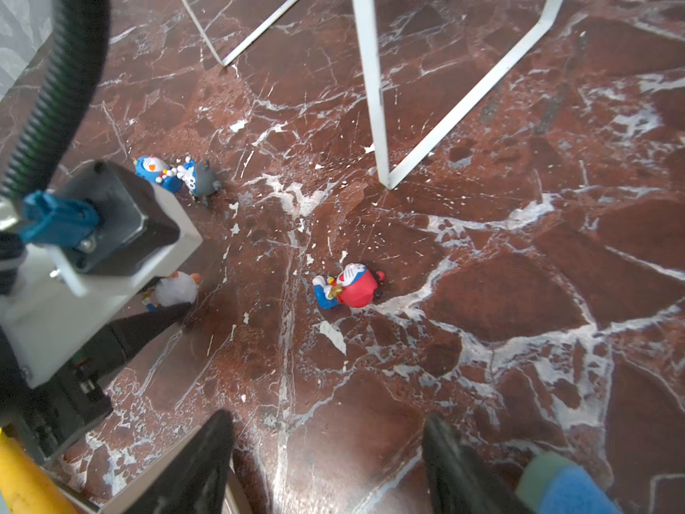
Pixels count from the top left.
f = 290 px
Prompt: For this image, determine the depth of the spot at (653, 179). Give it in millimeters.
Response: 205 millimeters.

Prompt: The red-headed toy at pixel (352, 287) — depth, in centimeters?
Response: 19.2 centimeters.

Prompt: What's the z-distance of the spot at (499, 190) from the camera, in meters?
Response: 0.224 meters.

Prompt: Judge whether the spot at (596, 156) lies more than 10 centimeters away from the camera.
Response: Yes.

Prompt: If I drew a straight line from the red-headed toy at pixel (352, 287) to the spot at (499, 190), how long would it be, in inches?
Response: 5.2 inches.

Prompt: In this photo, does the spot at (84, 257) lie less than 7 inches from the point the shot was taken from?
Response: Yes.

